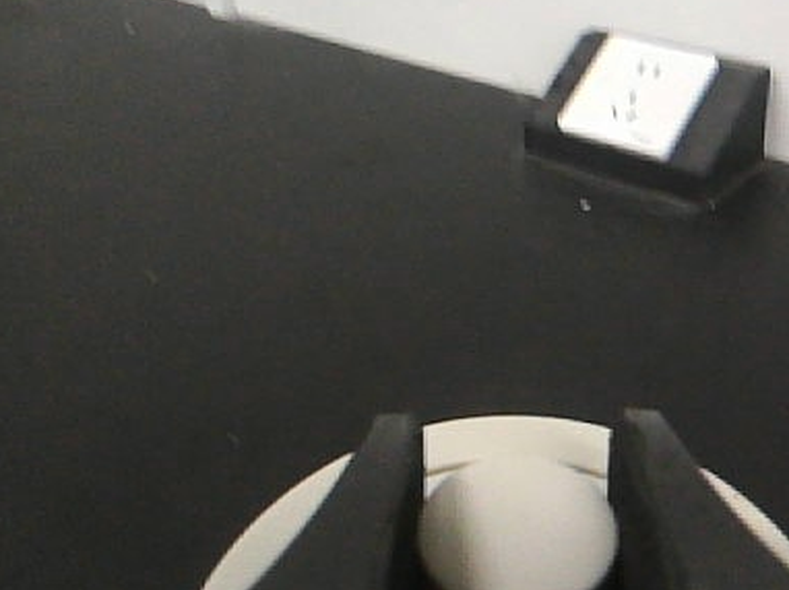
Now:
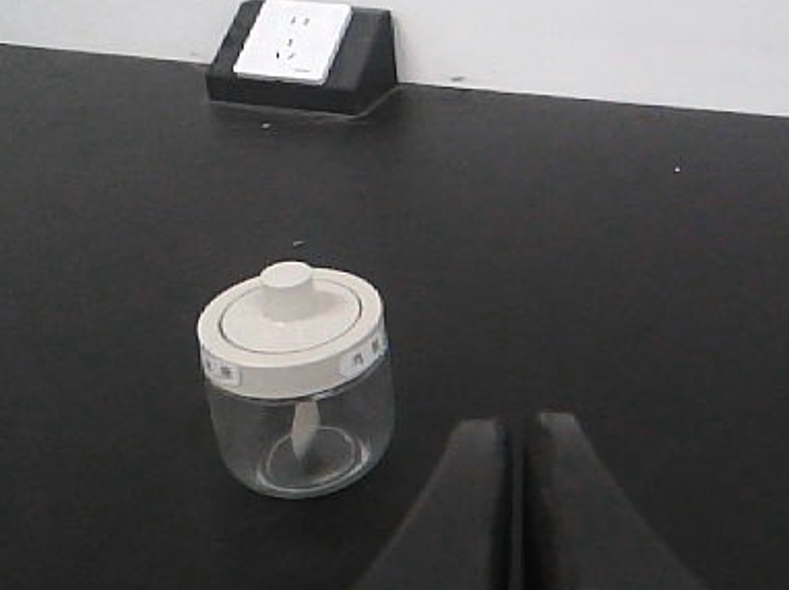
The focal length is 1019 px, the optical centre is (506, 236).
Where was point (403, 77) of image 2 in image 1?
[772, 151]
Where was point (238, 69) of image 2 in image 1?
[564, 123]
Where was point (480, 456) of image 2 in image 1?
on the gripper
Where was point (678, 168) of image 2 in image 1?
out of view
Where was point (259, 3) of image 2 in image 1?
[601, 37]
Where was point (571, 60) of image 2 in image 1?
out of view
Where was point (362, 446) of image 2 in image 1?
out of view
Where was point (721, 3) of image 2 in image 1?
out of view
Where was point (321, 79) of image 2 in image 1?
[664, 155]
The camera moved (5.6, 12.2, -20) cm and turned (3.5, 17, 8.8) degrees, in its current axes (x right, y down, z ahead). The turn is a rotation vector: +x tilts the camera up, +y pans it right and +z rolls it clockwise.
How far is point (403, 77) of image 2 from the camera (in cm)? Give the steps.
Match in image 1: (772, 151)
Lens distortion: small
Without the rotation = (772, 151) rotated by (-3.5, -17, -8.8) degrees = (454, 200)
Disparity in y = 200 - 77 = 123 px
Pixels from centre = 200 - 236 = -36 px
Depth = (focal length * move down - pixels from centre * move ahead) / disparity = (1019 * 12.2 - (-36) * (-20)) / 123 = (12431.8 - 720) / 123 = 11711.8 / 123 = 95.2 cm
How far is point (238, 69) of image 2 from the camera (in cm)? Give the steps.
Match in image 1: (564, 123)
Lens distortion: small
Without the rotation = (564, 123) rotated by (-3.5, -17, -8.8) degrees = (245, 199)
Disparity in y = 199 - 69 = 130 px
Pixels from centre = 199 - 236 = -37 px
Depth = (focal length * move down - pixels from centre * move ahead) / disparity = (1019 * 12.2 - (-37) * (-20)) / 130 = (12431.8 - 740) / 130 = 11691.8 / 130 = 89.9 cm
